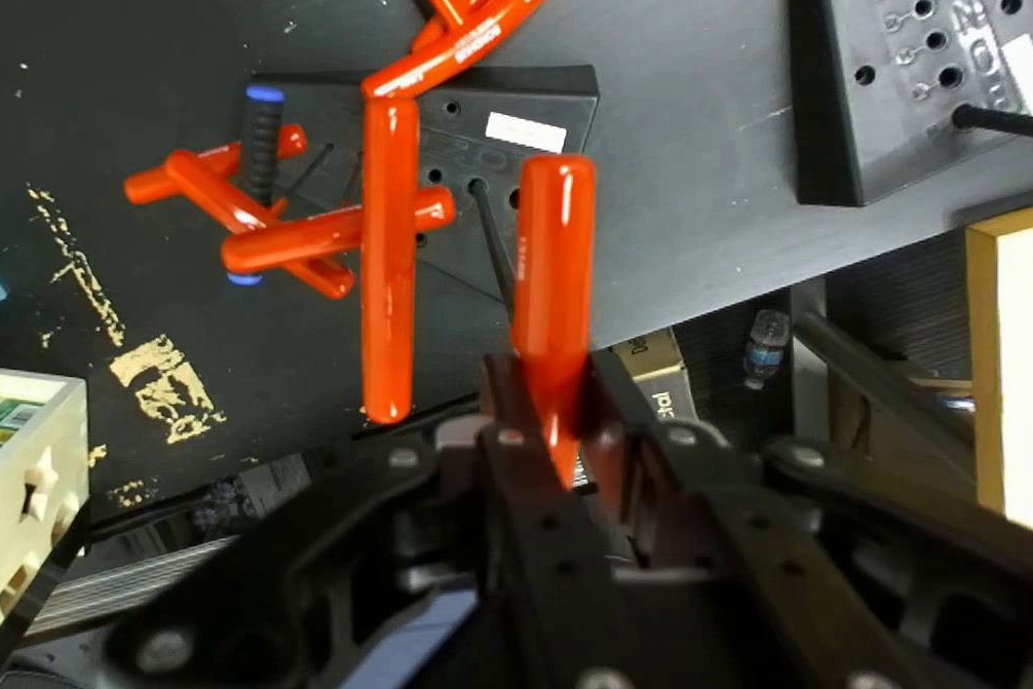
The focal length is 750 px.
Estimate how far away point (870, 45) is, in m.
0.41
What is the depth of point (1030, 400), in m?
0.50
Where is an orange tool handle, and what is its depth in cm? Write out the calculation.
Location: (555, 218)
Endpoints: (514, 319), (589, 323)
Apparent size = sqrt((589 - 514)^2 + (323 - 319)^2) = 75 px
Actual size: about 1.6 cm
Depth = focal length * actual size / apparent size = 750 * 1.6 / 75 = 16.0 cm
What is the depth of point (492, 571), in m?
0.11
